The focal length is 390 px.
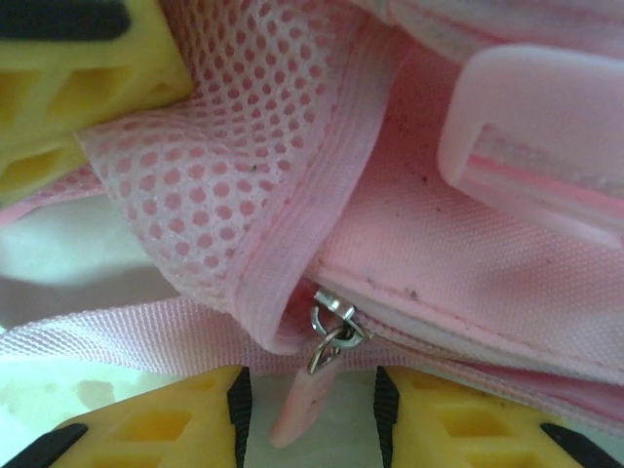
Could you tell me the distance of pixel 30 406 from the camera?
3.78 inches

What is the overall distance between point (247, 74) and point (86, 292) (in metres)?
0.075

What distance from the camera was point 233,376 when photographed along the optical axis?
8.2cm

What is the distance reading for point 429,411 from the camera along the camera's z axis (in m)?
0.067

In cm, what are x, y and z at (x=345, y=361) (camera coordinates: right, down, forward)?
(0.8, 3.0, 9.4)

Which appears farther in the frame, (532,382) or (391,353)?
(391,353)

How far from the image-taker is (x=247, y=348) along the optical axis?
0.095 meters

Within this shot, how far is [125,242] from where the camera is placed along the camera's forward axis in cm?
10.2

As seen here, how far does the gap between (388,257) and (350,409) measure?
5.2cm

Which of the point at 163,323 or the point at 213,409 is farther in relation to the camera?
the point at 163,323

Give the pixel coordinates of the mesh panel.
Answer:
(214, 166)

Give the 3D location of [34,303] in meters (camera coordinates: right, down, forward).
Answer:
(-0.073, 0.017, 0.100)

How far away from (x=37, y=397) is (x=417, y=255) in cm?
10.1

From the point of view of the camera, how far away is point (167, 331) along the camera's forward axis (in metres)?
0.093

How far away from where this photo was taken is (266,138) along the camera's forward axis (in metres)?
0.061

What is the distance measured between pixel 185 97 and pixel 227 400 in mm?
56

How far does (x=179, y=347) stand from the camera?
94 millimetres
